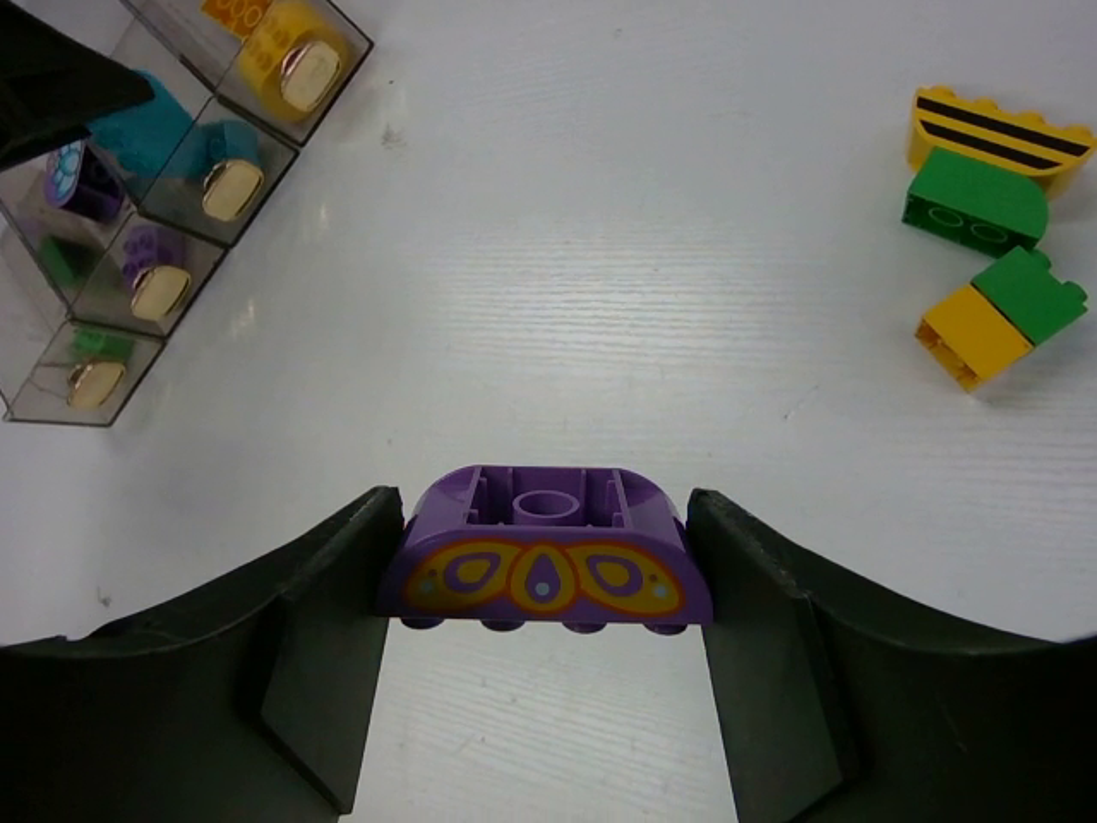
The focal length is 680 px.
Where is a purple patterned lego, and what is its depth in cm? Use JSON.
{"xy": [580, 549], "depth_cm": 12.1}
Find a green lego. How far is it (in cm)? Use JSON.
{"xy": [977, 204], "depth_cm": 23.9}
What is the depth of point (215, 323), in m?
0.43
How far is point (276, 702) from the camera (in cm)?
8.3
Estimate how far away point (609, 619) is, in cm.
12.4
